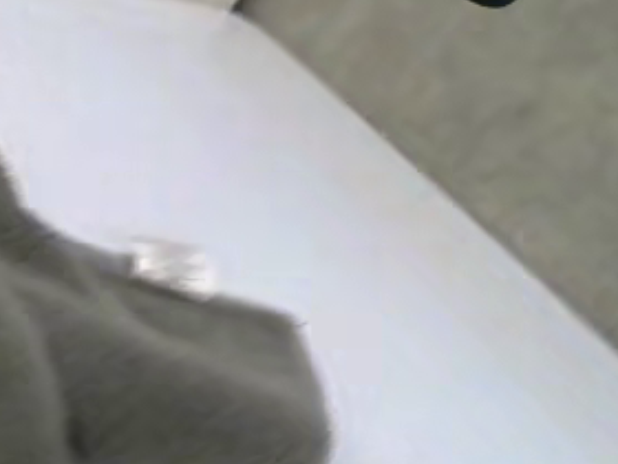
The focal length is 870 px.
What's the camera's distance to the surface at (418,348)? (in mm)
596
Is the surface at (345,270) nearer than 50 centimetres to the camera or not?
no
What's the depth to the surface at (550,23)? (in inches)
30.2
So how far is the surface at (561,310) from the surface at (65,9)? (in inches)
19.4
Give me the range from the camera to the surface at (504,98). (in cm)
79.7
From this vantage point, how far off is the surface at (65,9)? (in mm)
752
